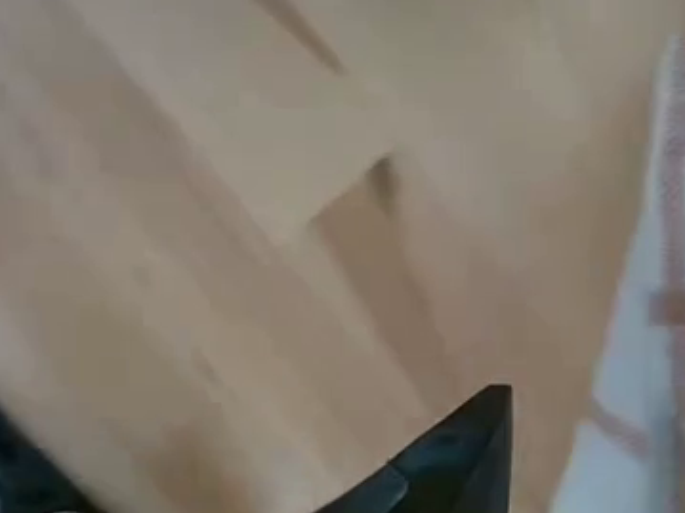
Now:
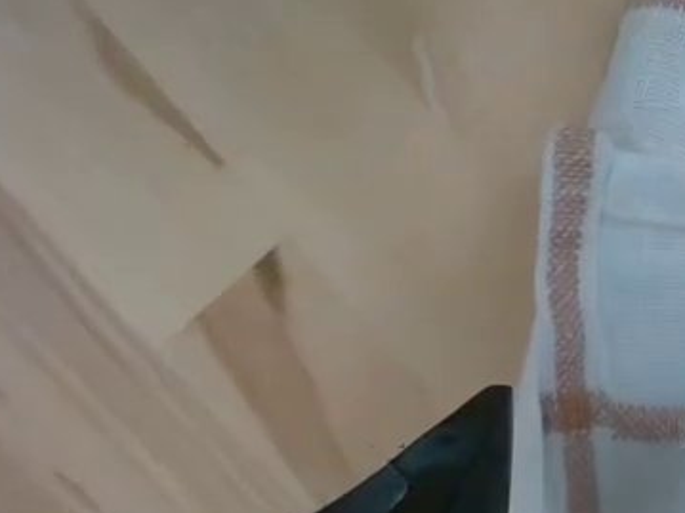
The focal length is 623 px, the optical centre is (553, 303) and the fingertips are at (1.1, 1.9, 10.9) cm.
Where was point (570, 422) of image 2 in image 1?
[674, 318]
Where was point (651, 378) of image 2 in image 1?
out of view
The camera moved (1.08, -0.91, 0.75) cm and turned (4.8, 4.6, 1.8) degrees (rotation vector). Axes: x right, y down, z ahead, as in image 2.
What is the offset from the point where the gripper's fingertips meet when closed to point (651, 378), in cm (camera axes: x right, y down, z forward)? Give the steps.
Same point in image 1: out of view, so can't triangulate
Estimated depth ≈ 12.9 cm
Right of the camera = (x - centre x) * depth / focal length = (651 - 553) * 12.9 / 623 = 2.0 cm
Down from the camera = (y - centre y) * depth / focal length = (378 - 303) * 12.9 / 623 = 1.6 cm
From the fingertips = (right, down, depth) - fingertips = (2.0, 1.6, 12.9) - (1.1, 1.9, 10.9) = (0.9, -0.3, 2.0) cm
Would the fingertips close on that exact spot? no
